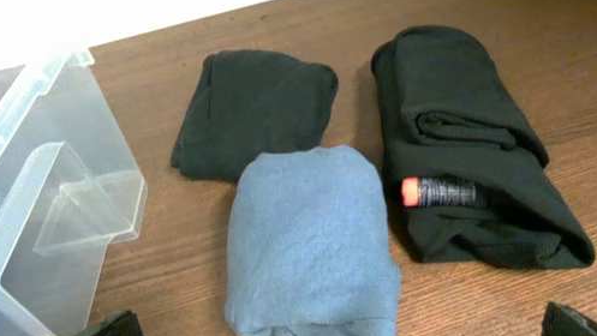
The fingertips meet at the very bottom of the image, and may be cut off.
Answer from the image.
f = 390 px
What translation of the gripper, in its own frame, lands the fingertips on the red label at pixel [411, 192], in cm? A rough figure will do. Move the gripper 5 centimeters right, 3 centimeters down and 15 centimeters forward.
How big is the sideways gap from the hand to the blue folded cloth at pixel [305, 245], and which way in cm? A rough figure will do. 1 centimeter left.
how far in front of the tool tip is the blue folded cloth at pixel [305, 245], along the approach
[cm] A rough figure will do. About 9 centimeters.
